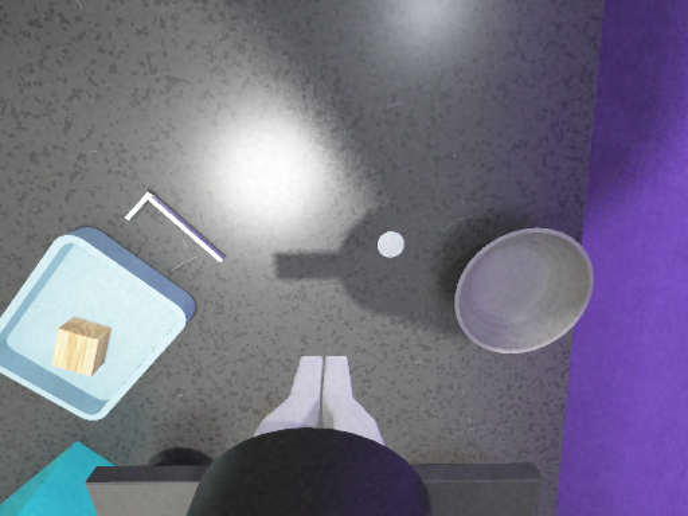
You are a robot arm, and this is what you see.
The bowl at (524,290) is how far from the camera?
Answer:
10.8 inches
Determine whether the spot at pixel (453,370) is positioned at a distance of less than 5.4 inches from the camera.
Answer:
no
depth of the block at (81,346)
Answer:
10.3 inches
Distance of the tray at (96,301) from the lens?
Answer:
10.5 inches
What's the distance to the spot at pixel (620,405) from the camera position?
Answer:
16.2 inches
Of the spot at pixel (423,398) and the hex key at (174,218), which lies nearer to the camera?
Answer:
the hex key at (174,218)
